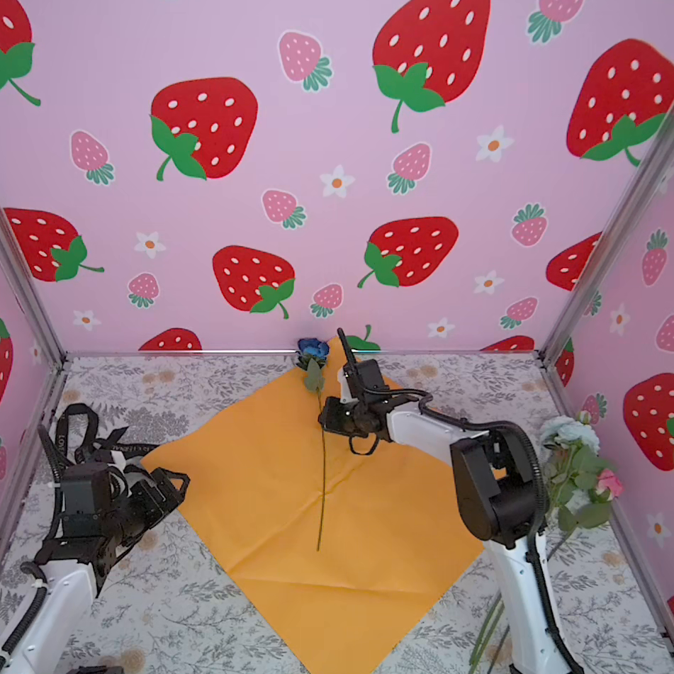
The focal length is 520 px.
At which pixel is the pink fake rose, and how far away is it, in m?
(608, 486), 0.961 m
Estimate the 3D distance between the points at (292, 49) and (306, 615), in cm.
90.4
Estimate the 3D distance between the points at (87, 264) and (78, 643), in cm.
73.9
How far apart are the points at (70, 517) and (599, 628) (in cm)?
84.1
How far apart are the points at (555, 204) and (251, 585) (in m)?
0.919
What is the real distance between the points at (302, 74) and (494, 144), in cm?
35.9
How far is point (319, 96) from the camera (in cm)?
85.3
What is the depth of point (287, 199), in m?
0.992
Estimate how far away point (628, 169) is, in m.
0.946
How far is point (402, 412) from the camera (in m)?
0.800
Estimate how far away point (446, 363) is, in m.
1.234
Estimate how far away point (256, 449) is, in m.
1.078
